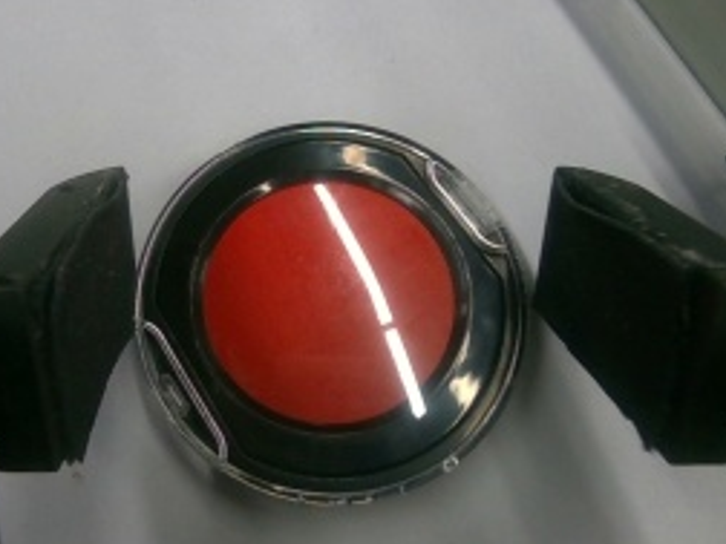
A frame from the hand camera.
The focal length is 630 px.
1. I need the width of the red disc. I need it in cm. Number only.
3.6
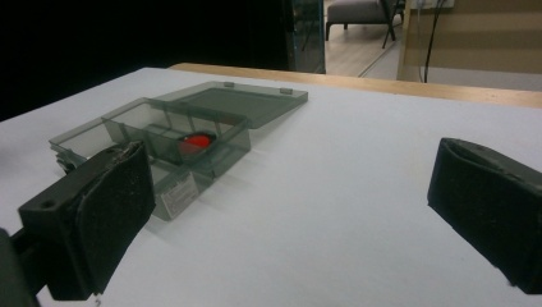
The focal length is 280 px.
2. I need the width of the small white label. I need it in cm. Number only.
3.4
